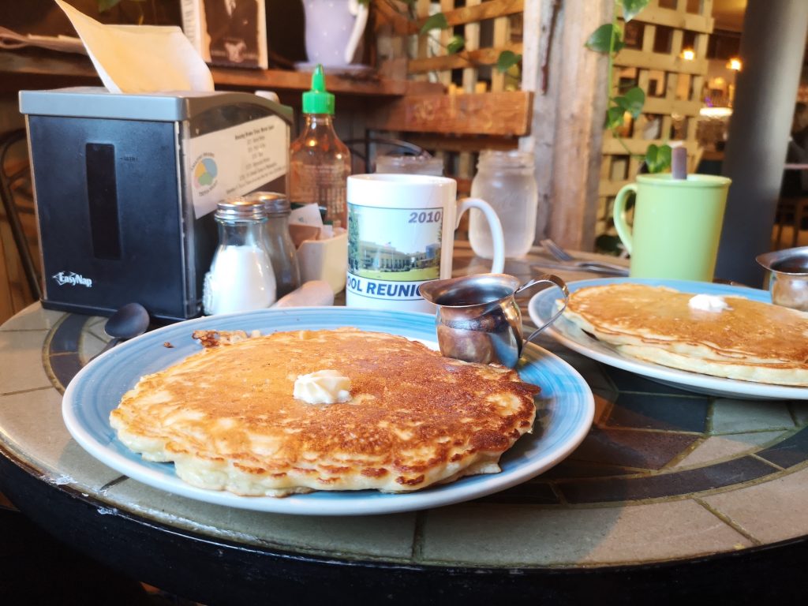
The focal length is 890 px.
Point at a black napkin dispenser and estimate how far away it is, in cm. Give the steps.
Position in the image: (143, 189)
Edge pixels: (43, 259), (274, 102)
Size in the image = √((274 − 43)² + (259 − 102)²) = 279 px
True size ≈ 21.2 cm
Depth = focal length × true size ÷ size in the image = 890 × 21.2 ÷ 279 = 67.6 cm
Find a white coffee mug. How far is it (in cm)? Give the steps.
Position in the image: (405, 237)
Edge pixels: (345, 293), (457, 191)
Size in the image = √((457 − 345)² + (293 − 191)²) = 151 px
True size ≈ 11.0 cm
Depth = focal length × true size ÷ size in the image = 890 × 11.0 ÷ 151 = 64.8 cm
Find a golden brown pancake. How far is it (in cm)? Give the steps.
Position in the image: (336, 439)
Edge pixels: (110, 416), (533, 413)
Size in the image = √((533 − 110)² + (416 − 413)²) = 423 px
True size ≈ 21.6 cm
Depth = focal length × true size ÷ size in the image = 890 × 21.6 ÷ 423 = 45.4 cm
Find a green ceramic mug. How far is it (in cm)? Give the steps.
Position in the image: (673, 226)
Edge pixels: (634, 277), (711, 174)
Size in the image = √((711 − 634)² + (277 − 174)²) = 129 px
True size ≈ 11.5 cm
Depth = focal length × true size ÷ size in the image = 890 × 11.5 ÷ 129 = 79.3 cm
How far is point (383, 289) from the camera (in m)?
0.65
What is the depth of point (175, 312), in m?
0.67
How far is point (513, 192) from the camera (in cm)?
99.8
